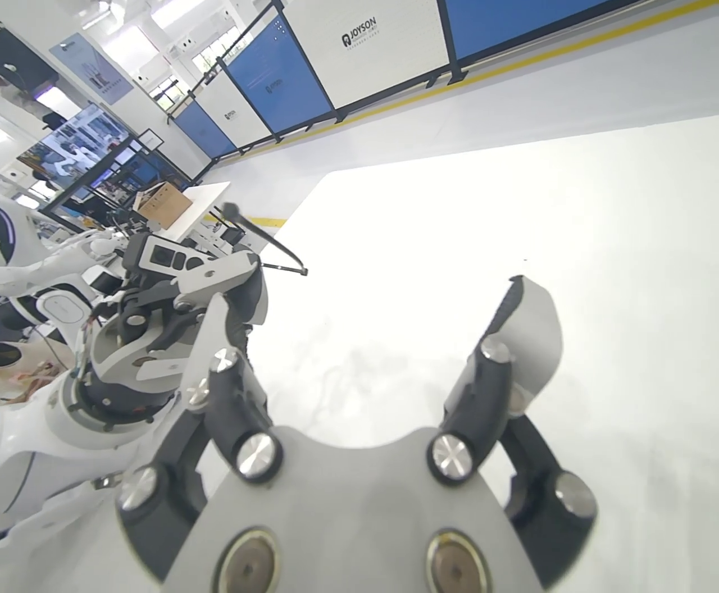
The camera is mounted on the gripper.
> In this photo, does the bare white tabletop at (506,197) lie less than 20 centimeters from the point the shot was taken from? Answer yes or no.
no
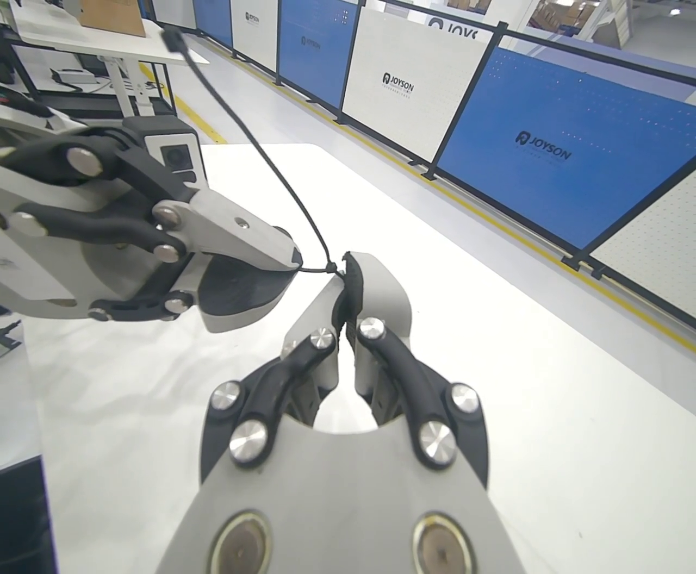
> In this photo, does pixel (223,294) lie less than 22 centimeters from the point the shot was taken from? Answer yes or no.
yes
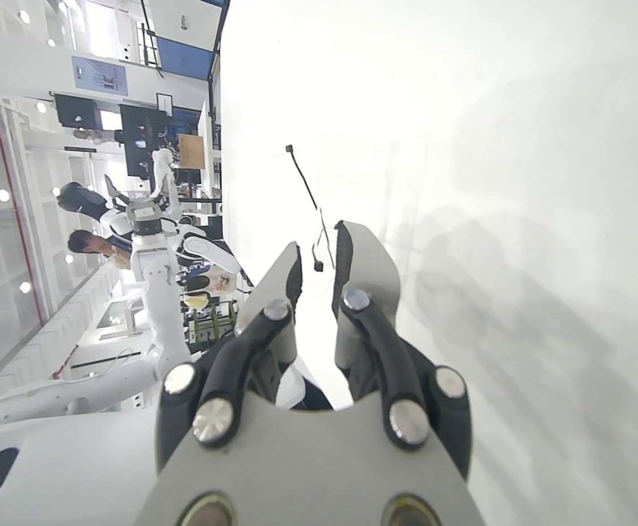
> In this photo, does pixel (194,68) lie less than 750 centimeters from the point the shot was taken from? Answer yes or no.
yes
